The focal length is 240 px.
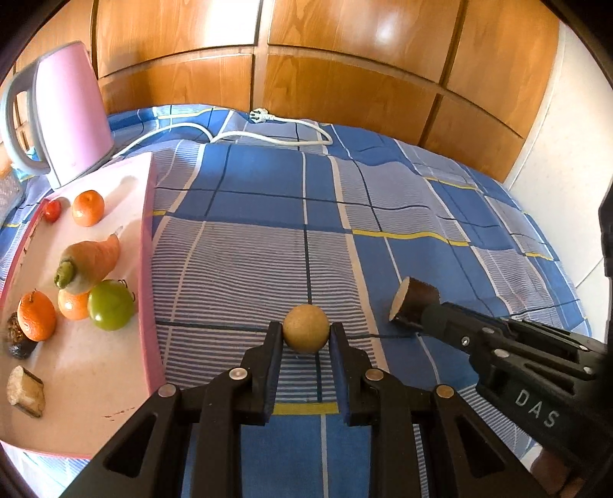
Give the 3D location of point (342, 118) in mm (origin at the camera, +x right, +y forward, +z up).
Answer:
(79, 411, 305)

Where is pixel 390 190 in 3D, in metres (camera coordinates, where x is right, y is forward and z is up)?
(0.110, 0.277, 0.098)

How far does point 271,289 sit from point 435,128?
53.7 cm

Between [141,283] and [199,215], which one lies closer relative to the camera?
[141,283]

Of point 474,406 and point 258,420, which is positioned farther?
point 474,406

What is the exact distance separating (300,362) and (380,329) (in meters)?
0.061

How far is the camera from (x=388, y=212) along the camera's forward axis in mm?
251

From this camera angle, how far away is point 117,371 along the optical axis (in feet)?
0.331

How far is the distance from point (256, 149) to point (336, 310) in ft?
0.750

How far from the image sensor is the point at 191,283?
0.509 ft

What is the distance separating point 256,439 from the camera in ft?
0.326

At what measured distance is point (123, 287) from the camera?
0.381ft

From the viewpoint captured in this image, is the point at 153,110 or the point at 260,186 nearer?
the point at 260,186

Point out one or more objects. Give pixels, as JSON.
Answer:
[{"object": "dark fruit", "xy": [17, 345]}, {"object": "orange", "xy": [36, 316]}, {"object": "kettle", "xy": [65, 110]}]

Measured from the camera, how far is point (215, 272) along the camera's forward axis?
0.165 m

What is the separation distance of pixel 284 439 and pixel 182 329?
9.0 centimetres

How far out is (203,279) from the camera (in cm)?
15.9

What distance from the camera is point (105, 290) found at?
0.342ft
